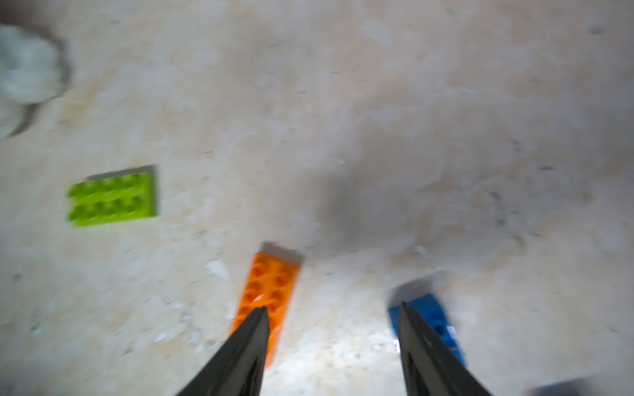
Which way do you tap the small blue square plastic brick at pixel (426, 304), left or right in this view, to open the gap between it and the green brick at pixel (111, 200)?
A. left
B. right
-> B
If the image's left-right axis were reversed, which side of the green brick at pixel (111, 200) would the orange oblong plastic brick at pixel (271, 279) be on: left or right?
A. right
B. left
-> B
If something were placed exactly halfway between the orange oblong plastic brick at pixel (271, 279) and the small blue square plastic brick at pixel (426, 304), would it appear to the left of the orange oblong plastic brick at pixel (271, 279)?
A. no
B. yes
-> A
